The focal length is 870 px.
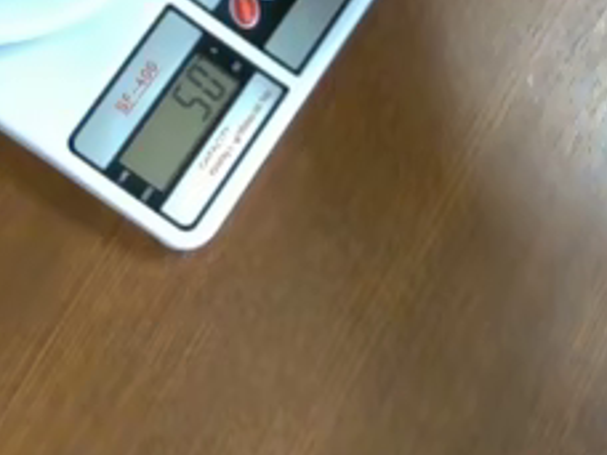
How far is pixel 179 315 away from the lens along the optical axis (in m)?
0.32

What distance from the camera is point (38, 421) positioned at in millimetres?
302

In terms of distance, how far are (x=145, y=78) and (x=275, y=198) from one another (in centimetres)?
6.8

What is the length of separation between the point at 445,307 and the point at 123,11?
164 mm

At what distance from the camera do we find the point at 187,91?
0.32 m

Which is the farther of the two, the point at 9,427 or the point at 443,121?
the point at 443,121

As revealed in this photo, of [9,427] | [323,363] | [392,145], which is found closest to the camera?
[9,427]

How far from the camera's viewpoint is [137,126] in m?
0.31

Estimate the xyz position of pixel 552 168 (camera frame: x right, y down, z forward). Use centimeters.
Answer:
(9.5, -2.3, 36.0)

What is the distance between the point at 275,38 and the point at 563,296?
146mm

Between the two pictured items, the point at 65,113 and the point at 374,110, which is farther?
the point at 374,110

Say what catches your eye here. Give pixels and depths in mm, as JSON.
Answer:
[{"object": "scale", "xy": [211, 35], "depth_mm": 322}]

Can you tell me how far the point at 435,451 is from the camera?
1.080ft

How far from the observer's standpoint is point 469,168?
1.159 ft

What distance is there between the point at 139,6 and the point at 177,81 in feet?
0.10

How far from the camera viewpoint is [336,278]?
334 mm

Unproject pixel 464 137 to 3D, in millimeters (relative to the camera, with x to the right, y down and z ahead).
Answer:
(61, -36, 355)

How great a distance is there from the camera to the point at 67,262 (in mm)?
315
